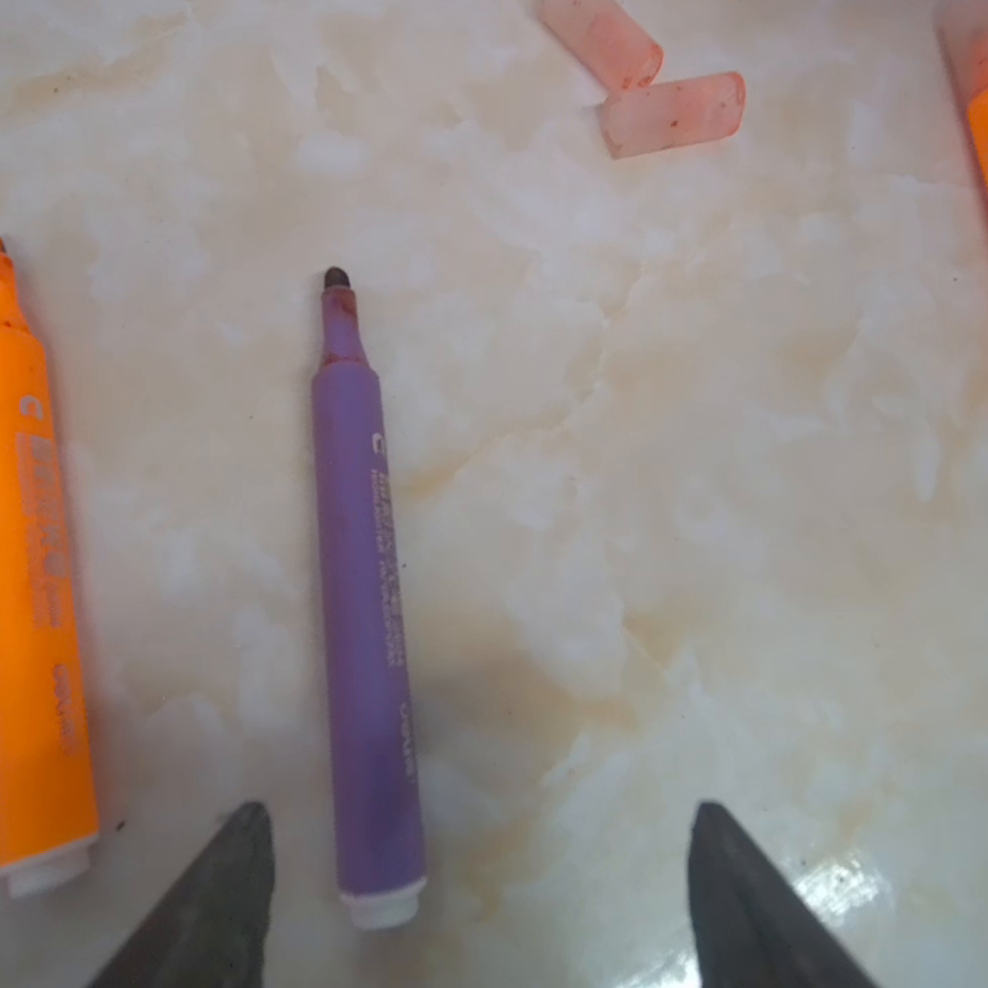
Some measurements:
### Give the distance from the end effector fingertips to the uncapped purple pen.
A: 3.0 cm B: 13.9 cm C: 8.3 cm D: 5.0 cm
D

